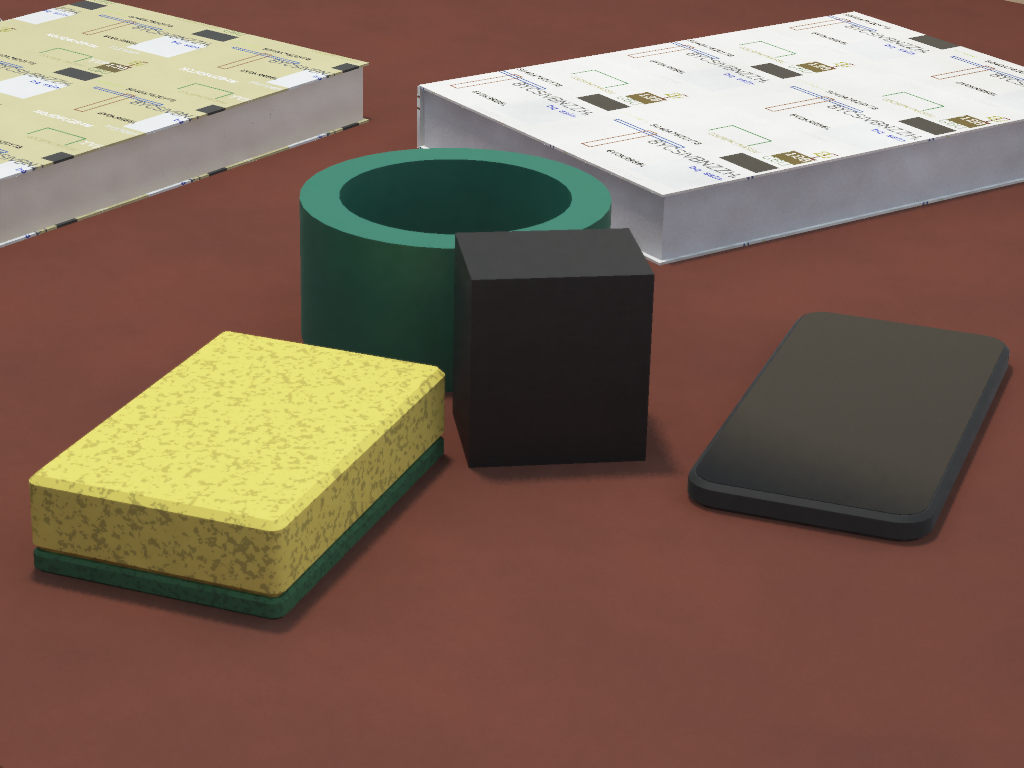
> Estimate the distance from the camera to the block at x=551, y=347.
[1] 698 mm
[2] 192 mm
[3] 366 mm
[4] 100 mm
[1]
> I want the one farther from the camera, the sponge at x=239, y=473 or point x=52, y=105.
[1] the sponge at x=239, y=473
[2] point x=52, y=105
[2]
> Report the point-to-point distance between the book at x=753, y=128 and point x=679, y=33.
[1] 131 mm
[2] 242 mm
[2]
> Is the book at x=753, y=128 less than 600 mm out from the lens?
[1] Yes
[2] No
[2]
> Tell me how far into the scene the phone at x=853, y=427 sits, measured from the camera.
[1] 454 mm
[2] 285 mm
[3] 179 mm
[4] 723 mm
[4]
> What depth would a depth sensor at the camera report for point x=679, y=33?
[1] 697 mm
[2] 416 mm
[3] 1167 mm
[3]
